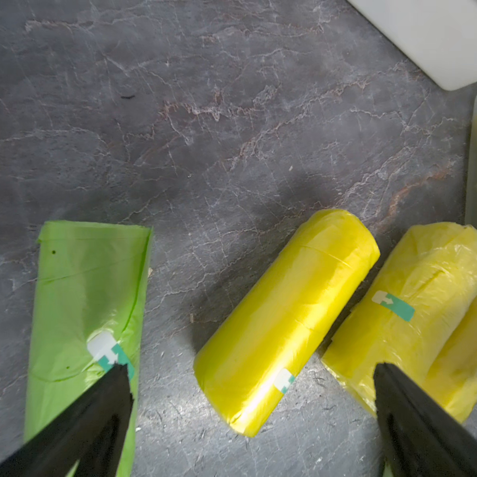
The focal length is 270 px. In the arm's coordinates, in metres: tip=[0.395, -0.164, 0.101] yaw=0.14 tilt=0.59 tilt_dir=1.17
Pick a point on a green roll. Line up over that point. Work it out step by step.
Green roll: at (87, 297)
Spot straight below the gripper: (205, 316)
Offset right in the picture ≈ -0.060 m
Offset up in the picture ≈ 0.025 m
Picture right, in the arm's axes = (cos(yaw), sin(yaw)) = (cos(0.14), sin(0.14)) = (0.990, 0.140)
Picture up, in the arm's axes = (-sin(yaw), cos(yaw)) = (-0.140, 0.990)
Move = offset right × picture right + offset up × picture up = -0.060 × (0.990, 0.140) + 0.025 × (-0.140, 0.990) = (-0.063, 0.016) m
New position = tip + move = (0.395, -0.164) + (-0.063, 0.016) = (0.332, -0.148) m
Distance to move = √((-0.063)² + 0.016²) = 0.065 m
Lined up before moving (within 0.02 m)? 0.065 ≥ 0.02, so no
